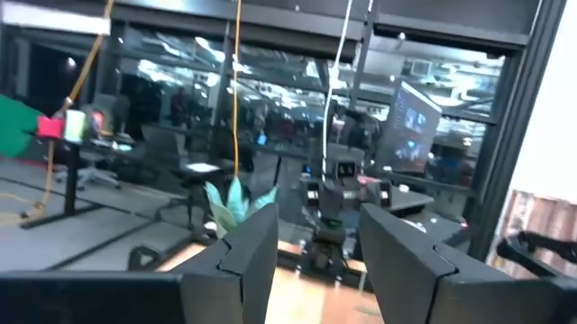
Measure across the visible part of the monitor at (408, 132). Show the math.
True size ~ 37.7 cm
Endpoints: (396, 171), (421, 93)
Apparent size = sqrt((421 - 396)**2 + (171 - 93)**2) = 82 px
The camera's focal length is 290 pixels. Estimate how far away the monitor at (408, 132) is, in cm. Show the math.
Depth = focal length * true size / apparent size = 290 * 37.7 / 82 = 133.3 cm
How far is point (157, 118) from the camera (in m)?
3.649
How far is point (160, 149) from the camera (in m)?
2.320
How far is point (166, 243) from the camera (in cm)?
249.4
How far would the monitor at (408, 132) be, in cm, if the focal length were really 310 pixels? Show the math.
Depth = focal length * true size / apparent size = 310 * 37.7 / 82 = 142.5 cm
